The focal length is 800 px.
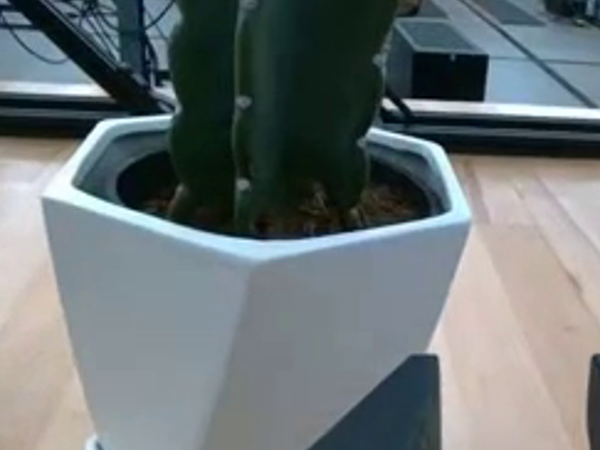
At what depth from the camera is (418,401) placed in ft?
0.293

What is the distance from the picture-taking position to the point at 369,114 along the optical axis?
0.828 ft

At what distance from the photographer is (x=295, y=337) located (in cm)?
23.2

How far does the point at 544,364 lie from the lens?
41.3 cm

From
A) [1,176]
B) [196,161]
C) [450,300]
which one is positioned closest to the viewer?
[196,161]

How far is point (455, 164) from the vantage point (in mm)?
718

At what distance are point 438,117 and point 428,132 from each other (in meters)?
0.039

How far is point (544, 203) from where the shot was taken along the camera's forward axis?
633 millimetres

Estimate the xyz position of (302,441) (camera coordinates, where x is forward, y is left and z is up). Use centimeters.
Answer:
(25.4, -0.1, -6.8)

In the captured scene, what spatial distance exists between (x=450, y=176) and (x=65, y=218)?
12.5 centimetres

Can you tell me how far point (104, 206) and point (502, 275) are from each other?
13.10 inches

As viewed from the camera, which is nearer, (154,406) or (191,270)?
(191,270)

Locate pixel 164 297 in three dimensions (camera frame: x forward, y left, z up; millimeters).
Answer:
(237, 37, -21)

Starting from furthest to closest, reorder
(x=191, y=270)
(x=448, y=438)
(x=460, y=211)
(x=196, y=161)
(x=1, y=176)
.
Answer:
(x=1, y=176) → (x=448, y=438) → (x=196, y=161) → (x=460, y=211) → (x=191, y=270)

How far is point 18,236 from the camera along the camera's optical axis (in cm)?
55.6

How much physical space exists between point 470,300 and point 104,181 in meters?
0.270

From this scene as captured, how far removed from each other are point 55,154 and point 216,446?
1.652 ft

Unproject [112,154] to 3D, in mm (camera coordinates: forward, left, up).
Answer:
(297, 63, 24)

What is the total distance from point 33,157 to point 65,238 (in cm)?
47.4

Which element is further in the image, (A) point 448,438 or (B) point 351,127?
(A) point 448,438

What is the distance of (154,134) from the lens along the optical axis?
31.9 centimetres

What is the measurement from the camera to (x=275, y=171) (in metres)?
0.258

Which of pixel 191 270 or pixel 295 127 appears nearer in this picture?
pixel 191 270
